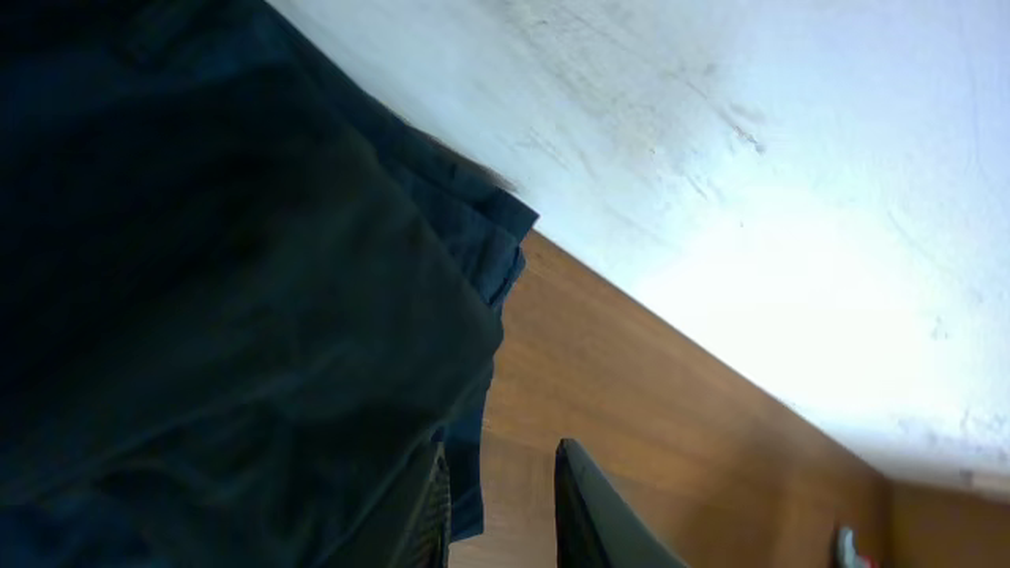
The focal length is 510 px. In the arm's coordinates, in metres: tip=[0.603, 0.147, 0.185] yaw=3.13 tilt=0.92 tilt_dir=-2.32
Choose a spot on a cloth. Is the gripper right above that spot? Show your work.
Cloth: pixel (246, 313)
Spot straight below the gripper: (273, 416)
Offset right in the picture: about -0.014 m
Offset up in the picture: about 0.037 m
Picture right, in the arm's axes = (cos(yaw), sin(yaw)) = (cos(3.13), sin(3.13)) = (-1.000, 0.012)
Picture up, in the arm's axes = (-sin(yaw), cos(yaw)) = (-0.012, -1.000)
Move = offset right * picture right + offset up * picture up = -0.014 * (-1.000, 0.012) + 0.037 * (-0.012, -1.000) = (0.014, -0.037) m
Goal = tip + move = (0.603, 0.147) + (0.014, -0.037) = (0.617, 0.110) m
Length of the move = sqrt(0.014^2 + (-0.037)^2) = 0.040 m
Lined up (within 0.02 m)? 0.040 >= 0.02, so no
